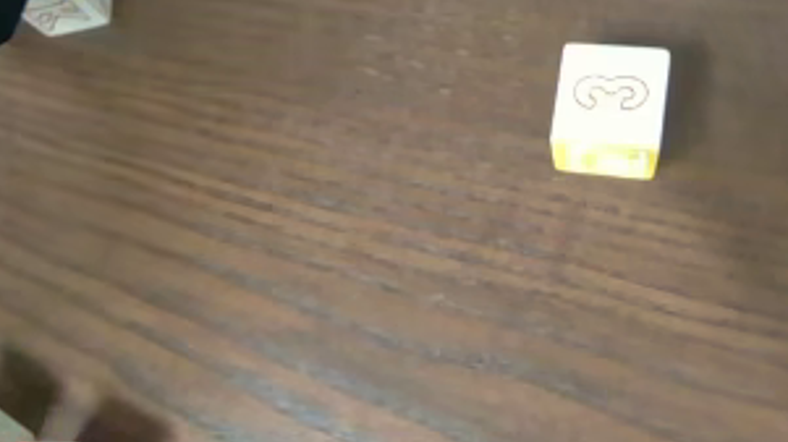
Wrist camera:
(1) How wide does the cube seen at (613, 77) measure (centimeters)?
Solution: 2.9 cm.
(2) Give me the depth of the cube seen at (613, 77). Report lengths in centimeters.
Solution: 24.0 cm.
